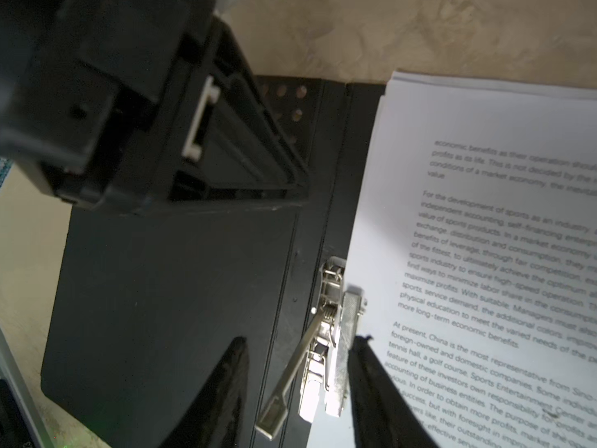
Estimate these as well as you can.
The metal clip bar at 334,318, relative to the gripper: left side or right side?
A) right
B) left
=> A
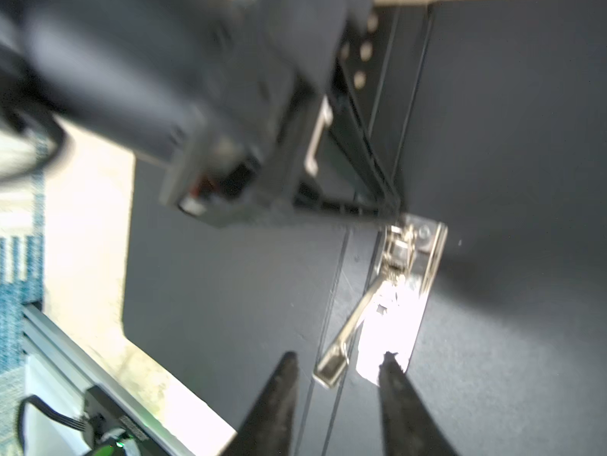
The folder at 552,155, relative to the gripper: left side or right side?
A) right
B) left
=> A
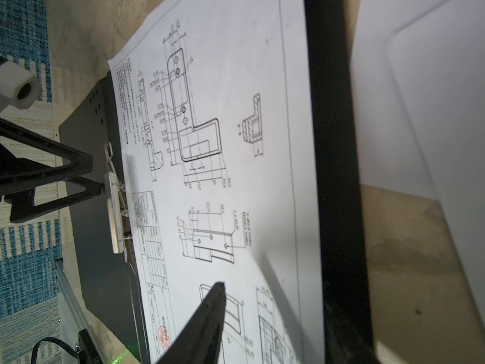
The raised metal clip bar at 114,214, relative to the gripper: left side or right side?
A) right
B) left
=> B
